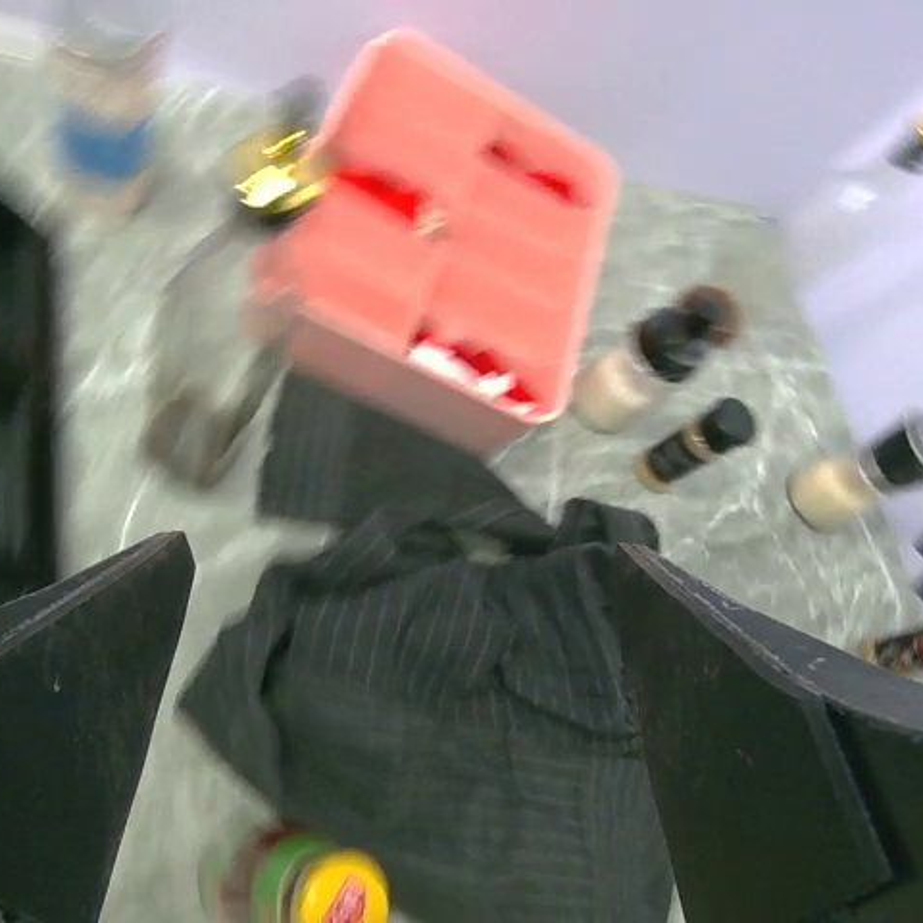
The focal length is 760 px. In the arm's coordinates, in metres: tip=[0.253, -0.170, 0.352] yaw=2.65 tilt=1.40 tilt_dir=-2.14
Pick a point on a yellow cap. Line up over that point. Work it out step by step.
Yellow cap: pixel (345, 883)
Where the gripper would land: (170, 756)
Error right in the picture ≈ 0.045 m
Error up in the picture ≈ -0.060 m
Picture right, in the arm's axes = (cos(yaw), sin(yaw)) = (cos(2.65), sin(2.65)) = (-0.882, 0.472)
Picture up, in the arm's axes = (-sin(yaw), cos(yaw)) = (-0.472, -0.882)
Move = error right · picture right + error up · picture up = 0.045 · (-0.882, 0.472) + (-0.060) · (-0.472, -0.882) = (-0.011, 0.074) m
Target = tip + move = (0.253, -0.170) + (-0.011, 0.074) = (0.242, -0.096) m
Distance to move = √((-0.011)² + 0.074²) = 0.075 m
Lined up before moving (within 0.02 m)? 0.075 ≥ 0.02, so no
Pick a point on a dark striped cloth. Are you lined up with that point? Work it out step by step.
Dark striped cloth: pixel (422, 700)
Where the gripper would land: (170, 756)
Error right in the picture ≈ 0.141 m
Error up in the picture ≈ 0.039 m
Picture right, in the arm's axes = (cos(yaw), sin(yaw)) = (cos(2.65), sin(2.65)) = (-0.882, 0.472)
Picture up, in the arm's axes = (-sin(yaw), cos(yaw)) = (-0.472, -0.882)
Move = error right · picture right + error up · picture up = 0.141 · (-0.882, 0.472) + 0.039 · (-0.472, -0.882) = (-0.143, 0.032) m
Target = tip + move = (0.253, -0.170) + (-0.143, 0.032) = (0.110, -0.138) m
Distance to move = √((-0.143)² + 0.032²) = 0.147 m
Lined up (within 0.02 m)? 0.147 ≥ 0.02, so no
